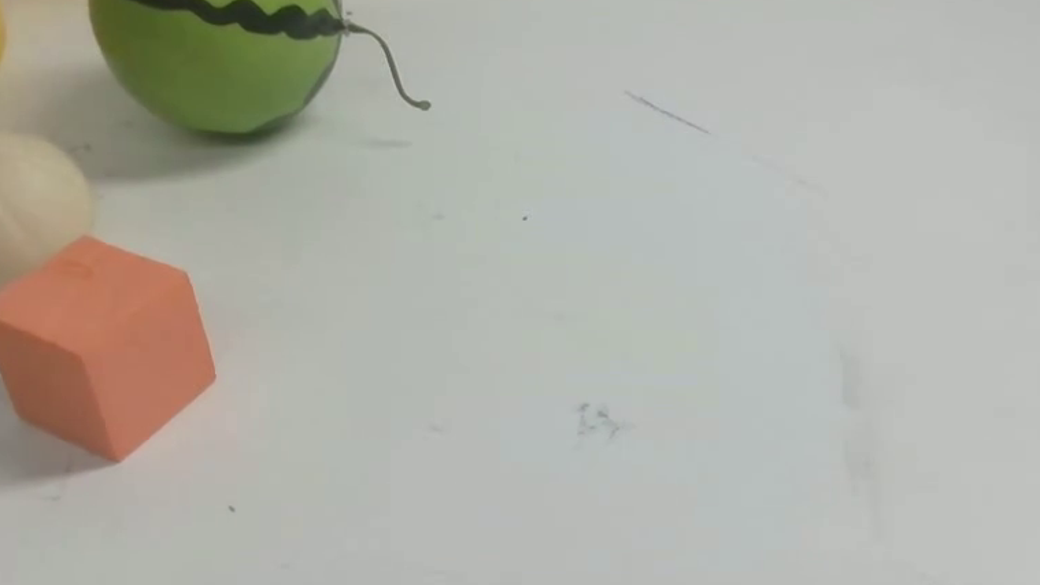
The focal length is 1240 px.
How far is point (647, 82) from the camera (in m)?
0.42
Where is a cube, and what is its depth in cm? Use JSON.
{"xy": [89, 325], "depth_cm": 28.4}
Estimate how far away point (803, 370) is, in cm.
31.4
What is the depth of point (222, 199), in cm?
38.2
